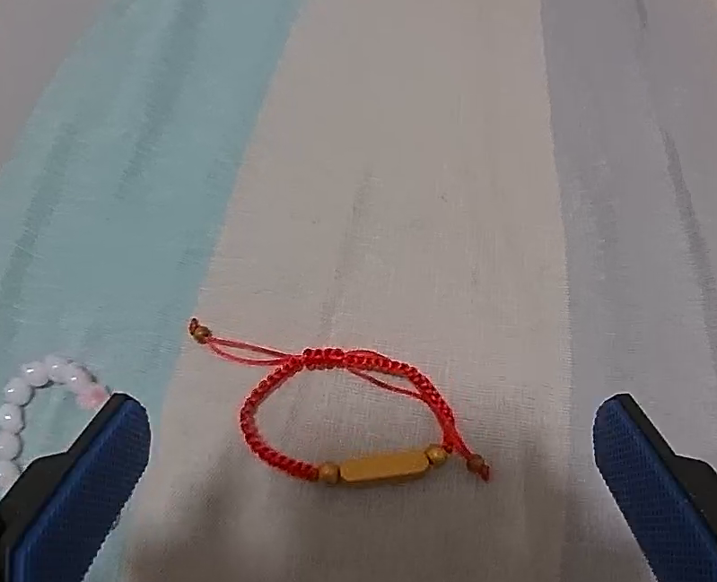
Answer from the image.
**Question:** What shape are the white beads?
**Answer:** The white beads are round.

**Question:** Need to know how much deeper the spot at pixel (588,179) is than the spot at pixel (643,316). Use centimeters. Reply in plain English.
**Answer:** Looks like 3.1 centimetres.

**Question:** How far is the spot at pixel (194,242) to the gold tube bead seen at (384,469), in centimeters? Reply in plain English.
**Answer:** They're about 12.0 centimetres apart.

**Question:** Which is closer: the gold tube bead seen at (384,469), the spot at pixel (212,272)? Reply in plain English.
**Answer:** The gold tube bead seen at (384,469) is nearer.

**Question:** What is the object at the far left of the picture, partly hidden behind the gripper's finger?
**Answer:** It is a string of white beads that looks like a bracelet.

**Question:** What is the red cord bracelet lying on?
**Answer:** A striped cloth

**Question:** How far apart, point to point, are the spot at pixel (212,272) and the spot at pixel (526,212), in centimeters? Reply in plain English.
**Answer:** Close to 13.2 centimetres.

